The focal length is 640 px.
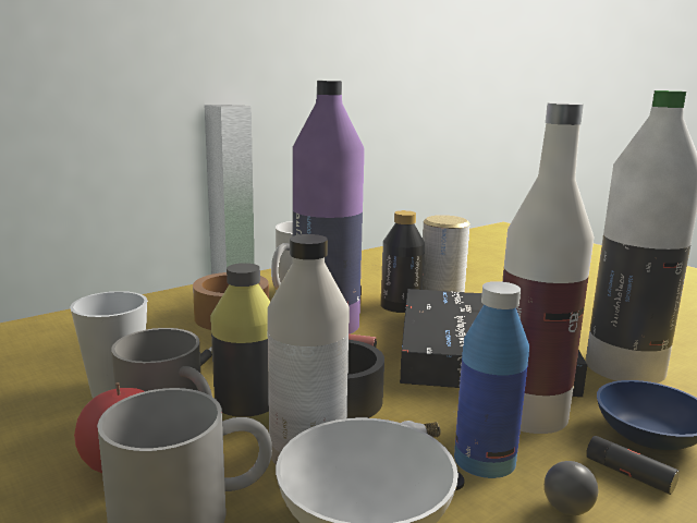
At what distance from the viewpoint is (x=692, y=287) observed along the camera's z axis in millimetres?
1028

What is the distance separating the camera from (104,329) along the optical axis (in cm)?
60.5

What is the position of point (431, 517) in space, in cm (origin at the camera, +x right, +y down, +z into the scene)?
(5.5, 16.9, 42.1)

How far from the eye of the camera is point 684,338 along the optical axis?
0.826m

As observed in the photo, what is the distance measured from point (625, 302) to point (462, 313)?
0.191 m

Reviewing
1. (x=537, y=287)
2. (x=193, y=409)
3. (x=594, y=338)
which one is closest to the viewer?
(x=193, y=409)

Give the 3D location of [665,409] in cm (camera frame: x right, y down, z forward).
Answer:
(31.2, 14.5, 62.5)

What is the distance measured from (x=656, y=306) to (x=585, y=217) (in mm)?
185

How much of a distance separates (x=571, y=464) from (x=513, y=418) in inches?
2.21

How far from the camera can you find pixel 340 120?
747 millimetres

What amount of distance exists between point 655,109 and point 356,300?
0.401 metres

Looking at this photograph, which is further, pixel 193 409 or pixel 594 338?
pixel 594 338

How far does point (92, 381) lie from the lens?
0.633 meters

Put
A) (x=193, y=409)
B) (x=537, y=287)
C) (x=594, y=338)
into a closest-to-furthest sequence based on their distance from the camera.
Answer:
(x=193, y=409) → (x=537, y=287) → (x=594, y=338)

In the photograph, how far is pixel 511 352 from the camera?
502 millimetres

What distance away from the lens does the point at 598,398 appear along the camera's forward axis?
60.5cm

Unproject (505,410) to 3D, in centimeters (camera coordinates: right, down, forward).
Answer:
(12.7, 12.0, 51.5)

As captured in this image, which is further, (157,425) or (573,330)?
(573,330)

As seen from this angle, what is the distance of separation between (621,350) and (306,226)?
38.3 centimetres

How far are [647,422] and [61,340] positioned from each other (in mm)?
663

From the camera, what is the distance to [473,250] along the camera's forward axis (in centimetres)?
121.1

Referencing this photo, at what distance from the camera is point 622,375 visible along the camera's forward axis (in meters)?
0.702
